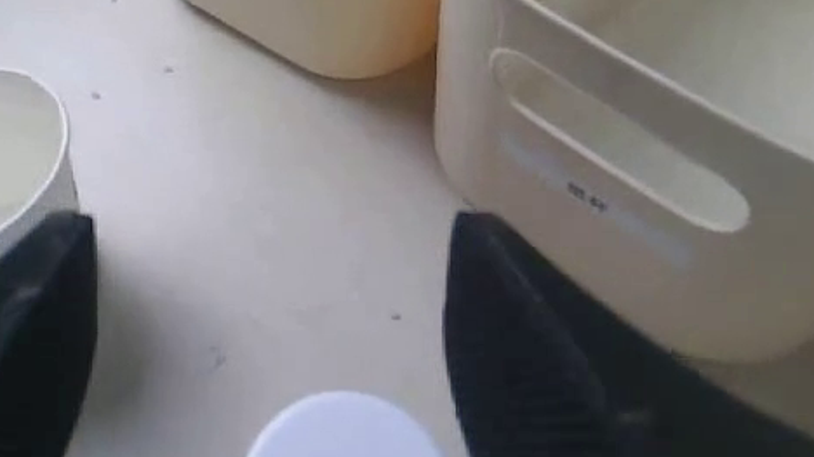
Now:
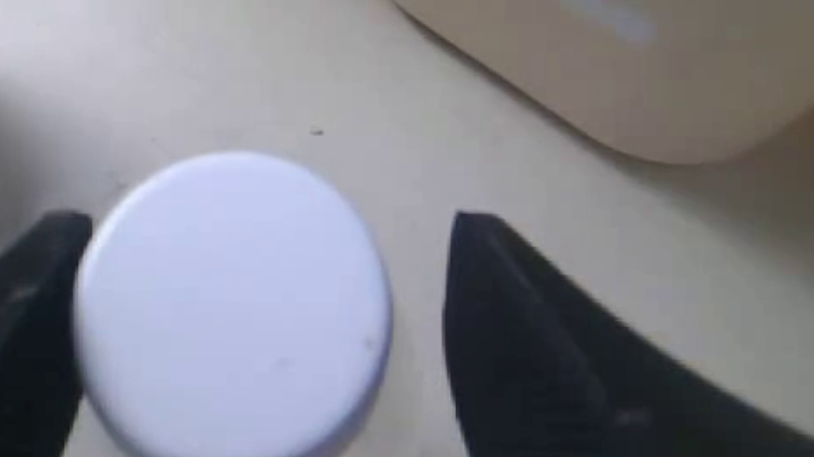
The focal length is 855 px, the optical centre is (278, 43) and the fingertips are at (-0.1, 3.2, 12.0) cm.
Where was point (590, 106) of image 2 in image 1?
[639, 303]
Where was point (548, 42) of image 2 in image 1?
[601, 251]
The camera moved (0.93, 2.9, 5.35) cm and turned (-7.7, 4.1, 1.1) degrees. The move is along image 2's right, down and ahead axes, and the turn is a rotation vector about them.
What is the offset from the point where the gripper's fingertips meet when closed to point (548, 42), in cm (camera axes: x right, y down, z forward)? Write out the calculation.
Match in image 1: (601, 251)
Lens distortion: small
Corrected for the turn = (601, 251) rotated by (7.7, -4.1, -1.1) degrees = (529, 124)
Parallax in y = 124 − 42 = 82 px
Pixels from centre = 124 − 43 = 81 px
Depth = (focal length × move down − pixels from centre × move ahead) / parallax = (855 × 2.9 − 81 × 5.35) / 82 = (2479.5 − 433.35) / 82 = 2046.15 / 82 = 25.0 cm
Right of the camera = (x − centre x) × depth / focal length = (548 − 278) × 25.0 / 855 = 7.9 cm
Down from the camera = (y − centre y) × depth / focal length = (42 − 43) × 25.0 / 855 = 0.0 cm
Offset = (right, down, depth) − fingertips = (7.9, 0.0, 25.0) − (-0.1, 3.2, 12.0) = (8.0, -3.2, 13.0) cm
Would the fingertips close on that exact spot? no
